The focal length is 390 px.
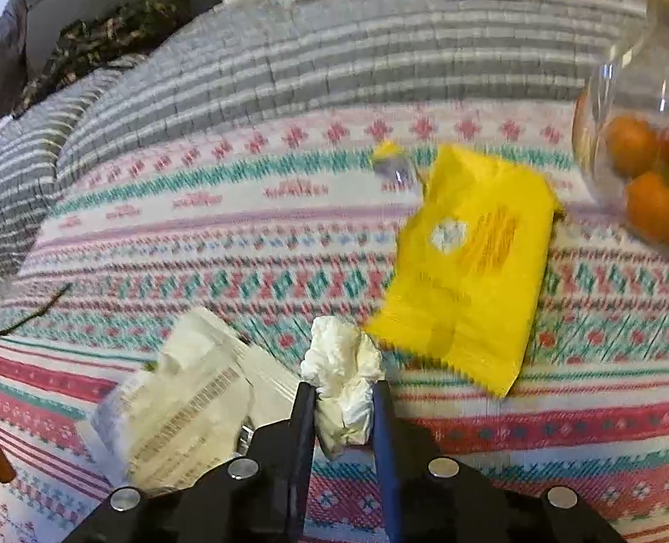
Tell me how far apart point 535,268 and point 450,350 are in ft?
0.159

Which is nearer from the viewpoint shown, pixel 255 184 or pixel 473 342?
pixel 473 342

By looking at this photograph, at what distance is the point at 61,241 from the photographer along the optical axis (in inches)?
10.50

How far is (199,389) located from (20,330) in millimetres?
194

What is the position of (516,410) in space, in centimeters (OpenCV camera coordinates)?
(6.5, 4.9, 12.1)

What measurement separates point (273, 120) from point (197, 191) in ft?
0.259

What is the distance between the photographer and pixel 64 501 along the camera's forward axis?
129mm

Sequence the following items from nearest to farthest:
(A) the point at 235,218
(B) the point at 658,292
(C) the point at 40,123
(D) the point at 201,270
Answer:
(B) the point at 658,292 → (D) the point at 201,270 → (A) the point at 235,218 → (C) the point at 40,123

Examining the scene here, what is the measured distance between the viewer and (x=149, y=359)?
17.1 cm

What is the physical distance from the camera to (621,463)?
9.5 centimetres

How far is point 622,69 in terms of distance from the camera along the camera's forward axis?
0.101 metres

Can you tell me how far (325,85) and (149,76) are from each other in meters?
0.207

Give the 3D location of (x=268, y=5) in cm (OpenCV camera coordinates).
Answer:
(-9.6, -38.7, 46.0)

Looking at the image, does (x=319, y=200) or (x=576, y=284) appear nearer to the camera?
(x=576, y=284)

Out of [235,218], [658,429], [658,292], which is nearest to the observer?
[658,429]

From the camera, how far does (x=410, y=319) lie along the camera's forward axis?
0.144m

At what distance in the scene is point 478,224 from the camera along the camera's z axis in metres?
0.160

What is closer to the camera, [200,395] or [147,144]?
[200,395]

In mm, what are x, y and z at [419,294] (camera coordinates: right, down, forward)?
(33, 9, 150)

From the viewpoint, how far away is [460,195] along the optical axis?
172mm

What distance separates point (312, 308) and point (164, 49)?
47.2 cm

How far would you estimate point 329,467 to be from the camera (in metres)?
0.126

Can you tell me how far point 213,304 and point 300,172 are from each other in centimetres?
9.8
